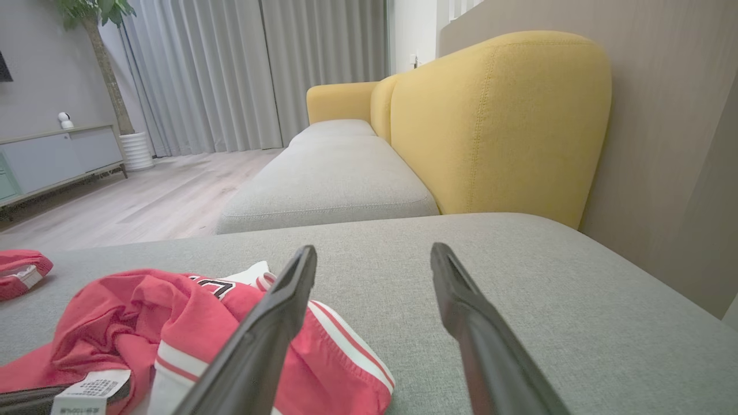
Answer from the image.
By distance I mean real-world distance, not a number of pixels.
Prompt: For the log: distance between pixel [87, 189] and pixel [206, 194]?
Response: 136 cm.

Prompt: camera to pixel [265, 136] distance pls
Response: 363 cm.

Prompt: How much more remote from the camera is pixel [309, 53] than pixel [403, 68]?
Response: 69 cm.

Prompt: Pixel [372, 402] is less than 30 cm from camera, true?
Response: Yes.

